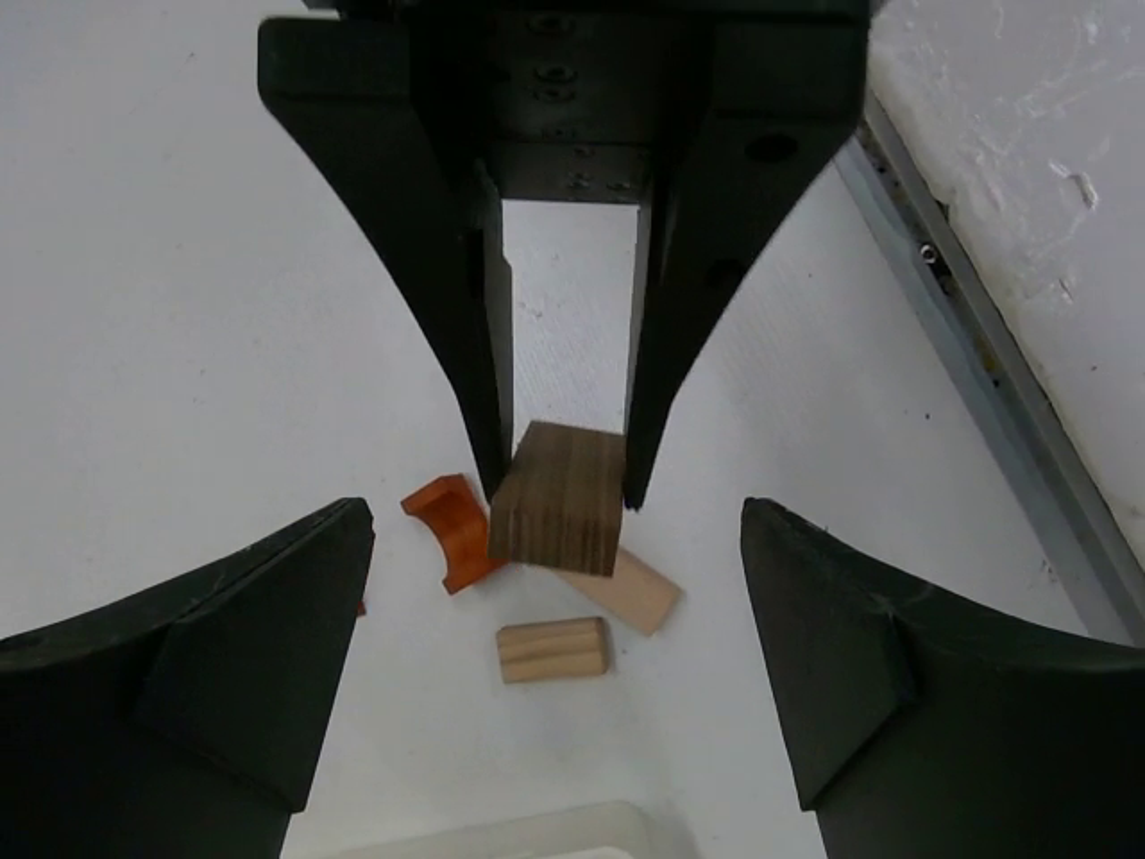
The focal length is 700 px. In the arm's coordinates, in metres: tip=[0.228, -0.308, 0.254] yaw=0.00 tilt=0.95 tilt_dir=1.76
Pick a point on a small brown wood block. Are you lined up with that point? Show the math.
Small brown wood block: pixel (559, 501)
Spot straight below the gripper: (564, 512)
Gap right in the image ~ -0.003 m
Gap up in the image ~ 0.002 m
Image right, in the arm's axes = (cos(yaw), sin(yaw)) = (cos(0.00), sin(0.00)) = (1.000, 0.000)
Image up, in the arm's axes = (-sin(yaw), cos(yaw)) = (0.000, 1.000)
Move = gap right * image right + gap up * image up = -0.003 * (1.000, 0.000) + 0.002 * (0.000, 1.000) = (-0.003, 0.002) m
New position = tip + move = (0.228, -0.308) + (-0.003, 0.002) = (0.225, -0.306) m
Distance to move = sqrt((-0.003)**2 + 0.002**2) = 0.004 m
Lined up (within 0.02 m)? 0.004 < 0.02, so yes
